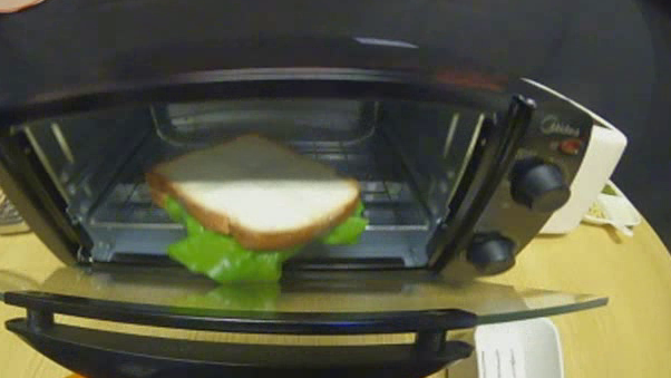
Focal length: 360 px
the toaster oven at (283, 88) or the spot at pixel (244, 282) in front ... The toaster oven at (283, 88)
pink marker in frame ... No
